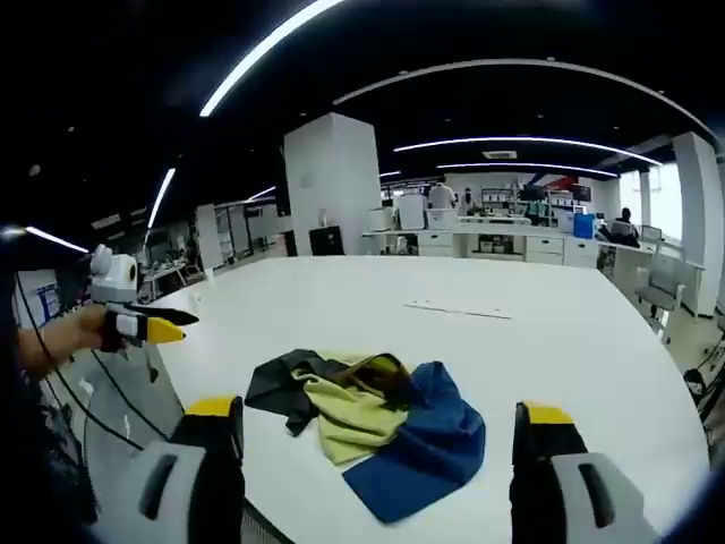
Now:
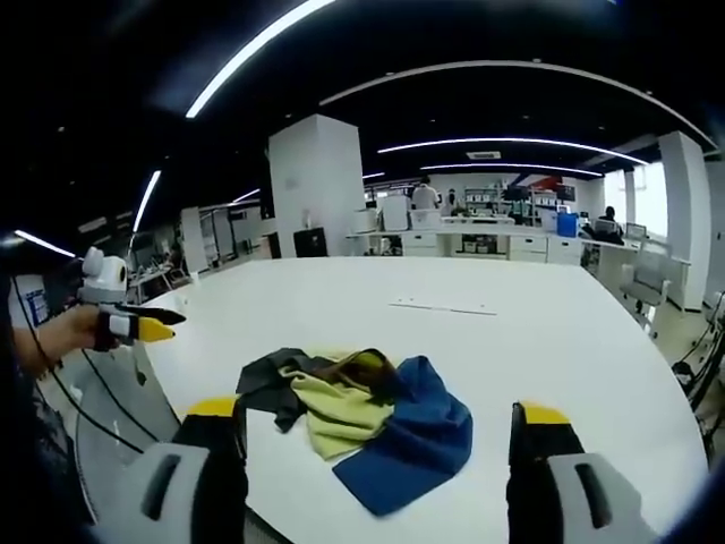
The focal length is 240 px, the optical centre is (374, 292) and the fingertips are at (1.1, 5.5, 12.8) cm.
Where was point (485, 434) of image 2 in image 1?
[497, 443]
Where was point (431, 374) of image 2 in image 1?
[445, 381]
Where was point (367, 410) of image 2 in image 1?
[380, 416]
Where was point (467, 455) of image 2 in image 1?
[478, 464]
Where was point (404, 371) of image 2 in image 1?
[419, 377]
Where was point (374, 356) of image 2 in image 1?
[388, 361]
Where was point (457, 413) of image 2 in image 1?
[470, 421]
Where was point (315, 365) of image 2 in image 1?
[328, 368]
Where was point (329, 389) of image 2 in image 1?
[341, 393]
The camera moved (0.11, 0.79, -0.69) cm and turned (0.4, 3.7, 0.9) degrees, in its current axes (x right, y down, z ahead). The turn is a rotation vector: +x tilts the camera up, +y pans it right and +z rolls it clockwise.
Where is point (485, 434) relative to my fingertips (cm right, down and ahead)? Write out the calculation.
Same point in image 1: (497, 443)
Lens distortion: too large to triangulate
Estimated depth ~ 23.6 cm
Right of the camera ~ 13.7 cm
Down from the camera ~ 17.5 cm
From the fingertips = (right, down, depth) - fingertips = (13.7, 17.5, 23.6) - (1.1, 5.5, 12.8) = (12.6, 12.0, 10.8) cm
Between the fingers? no
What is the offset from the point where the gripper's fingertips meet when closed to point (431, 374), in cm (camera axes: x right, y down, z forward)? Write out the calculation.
Same point in image 1: (445, 381)
Lens distortion: small
Corrected for the turn = (445, 381) rotated by (-0.4, -3.7, -0.9) degrees = (430, 380)
Shift in y = 380 - 374 = 6 px, too small to triangulate
Estimated depth ~ 33.4 cm
Right of the camera ~ 8.4 cm
Down from the camera ~ 12.1 cm
From the fingertips = (right, down, depth) - fingertips = (8.4, 12.1, 33.4) - (1.1, 5.5, 12.8) = (7.3, 6.6, 20.6) cm
Between the fingers? no
